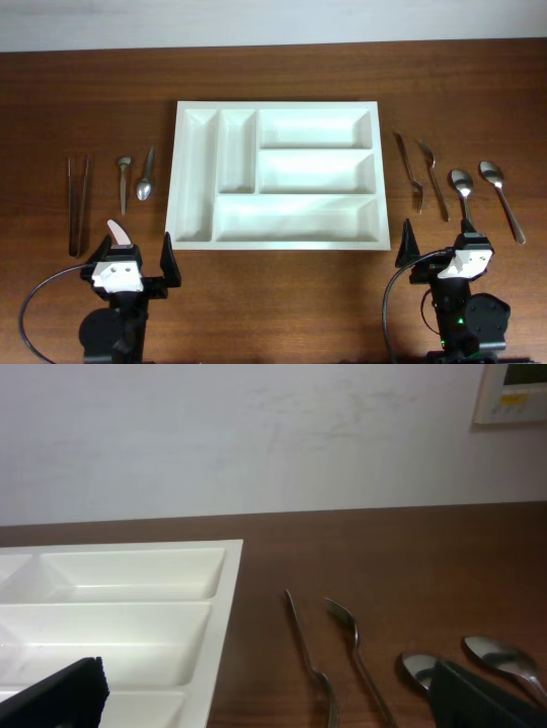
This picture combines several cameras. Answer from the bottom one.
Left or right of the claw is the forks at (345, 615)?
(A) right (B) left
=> A
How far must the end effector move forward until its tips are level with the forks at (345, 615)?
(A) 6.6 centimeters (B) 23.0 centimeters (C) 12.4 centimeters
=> B
